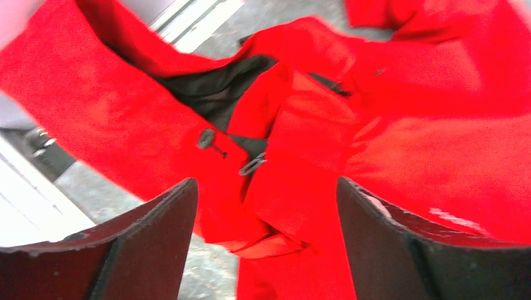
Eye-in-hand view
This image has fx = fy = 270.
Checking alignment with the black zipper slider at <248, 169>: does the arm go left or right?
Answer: Left.
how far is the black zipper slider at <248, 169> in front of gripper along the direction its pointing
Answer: 90 mm.
